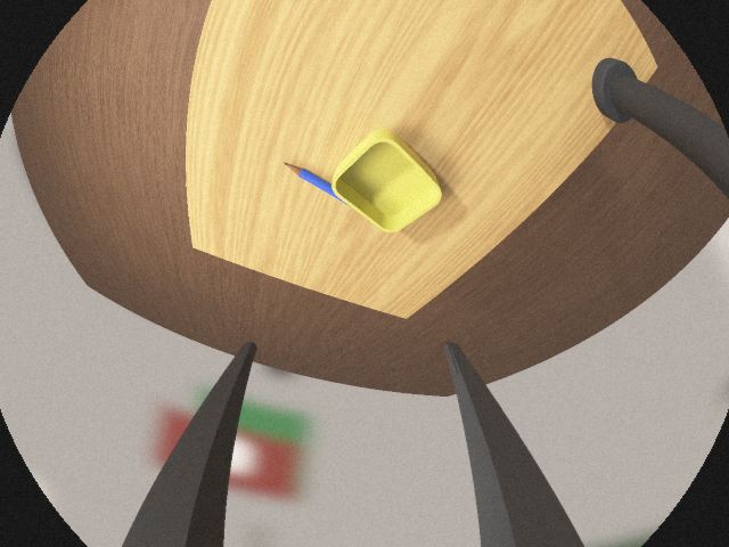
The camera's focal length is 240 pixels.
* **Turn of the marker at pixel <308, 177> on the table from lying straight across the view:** 36°
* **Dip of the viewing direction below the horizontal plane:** 39°
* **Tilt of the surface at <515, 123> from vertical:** 90°
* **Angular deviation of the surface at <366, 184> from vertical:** 90°
